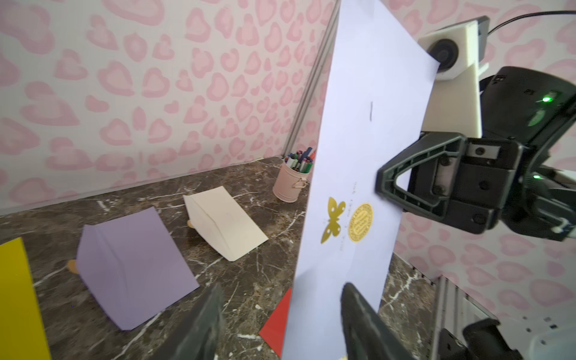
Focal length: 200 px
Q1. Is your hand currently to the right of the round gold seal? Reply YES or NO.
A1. NO.

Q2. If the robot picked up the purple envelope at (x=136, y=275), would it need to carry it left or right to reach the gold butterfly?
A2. Right.

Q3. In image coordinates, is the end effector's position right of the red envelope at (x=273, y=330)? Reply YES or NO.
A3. YES.

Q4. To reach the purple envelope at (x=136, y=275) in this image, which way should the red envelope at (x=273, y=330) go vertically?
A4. Up.

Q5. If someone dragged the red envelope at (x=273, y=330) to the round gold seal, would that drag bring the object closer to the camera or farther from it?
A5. Closer.

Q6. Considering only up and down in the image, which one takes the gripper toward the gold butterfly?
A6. Up.

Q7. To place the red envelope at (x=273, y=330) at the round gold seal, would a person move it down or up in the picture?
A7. Up.

